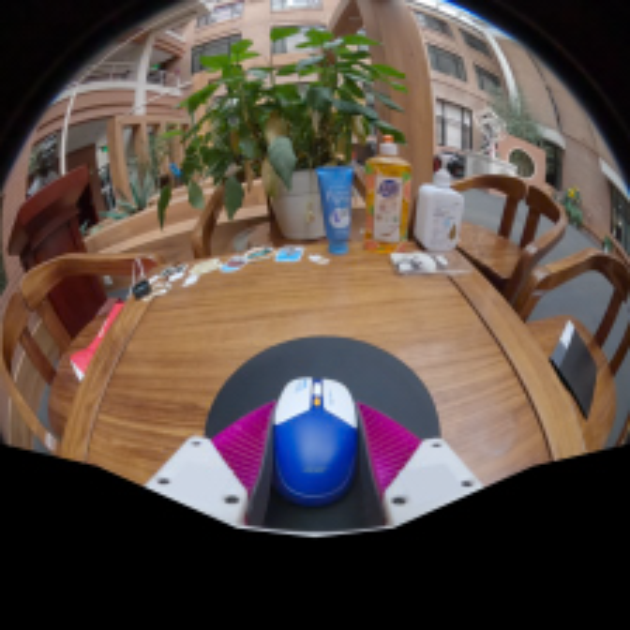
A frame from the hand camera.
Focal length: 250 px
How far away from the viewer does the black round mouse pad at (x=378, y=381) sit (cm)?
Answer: 23.0cm
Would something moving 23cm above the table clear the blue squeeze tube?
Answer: yes
